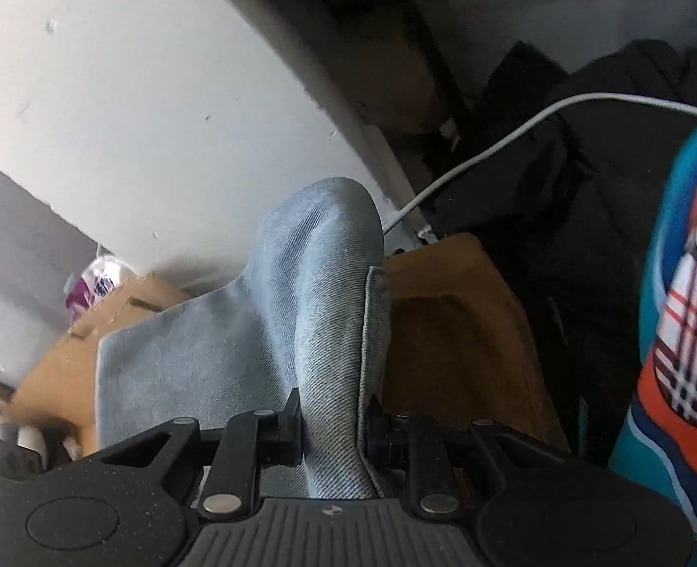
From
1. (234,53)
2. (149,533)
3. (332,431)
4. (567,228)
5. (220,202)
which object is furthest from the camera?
(220,202)

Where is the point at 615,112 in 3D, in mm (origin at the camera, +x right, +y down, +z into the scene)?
(215, -141, 217)

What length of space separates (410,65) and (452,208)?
0.247 m

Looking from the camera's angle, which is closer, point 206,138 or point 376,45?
point 206,138

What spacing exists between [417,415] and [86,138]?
295 mm

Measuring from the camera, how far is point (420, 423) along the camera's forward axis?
0.295 feet

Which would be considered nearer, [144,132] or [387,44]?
[144,132]

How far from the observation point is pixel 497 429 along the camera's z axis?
8.3 centimetres

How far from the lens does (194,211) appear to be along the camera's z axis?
0.291 meters

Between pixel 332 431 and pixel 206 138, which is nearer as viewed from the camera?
pixel 332 431

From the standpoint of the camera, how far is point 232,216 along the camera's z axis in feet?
0.992

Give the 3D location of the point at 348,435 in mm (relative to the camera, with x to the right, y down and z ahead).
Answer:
(0, 43, 98)

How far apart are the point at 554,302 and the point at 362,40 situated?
389 mm

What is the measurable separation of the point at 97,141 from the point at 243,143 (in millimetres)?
120

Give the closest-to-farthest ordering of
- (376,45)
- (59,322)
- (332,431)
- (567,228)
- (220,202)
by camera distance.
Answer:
1. (332,431)
2. (567,228)
3. (220,202)
4. (376,45)
5. (59,322)

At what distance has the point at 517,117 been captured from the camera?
1.011 ft

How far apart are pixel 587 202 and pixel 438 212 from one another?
0.123 metres

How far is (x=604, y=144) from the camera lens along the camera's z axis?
0.224m

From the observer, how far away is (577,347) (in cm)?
21.7

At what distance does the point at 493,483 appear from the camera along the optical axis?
0.065 metres

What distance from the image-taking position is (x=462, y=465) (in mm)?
82

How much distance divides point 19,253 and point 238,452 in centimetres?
66.4

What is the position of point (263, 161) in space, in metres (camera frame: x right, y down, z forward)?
(-0.065, -0.095, 0.272)
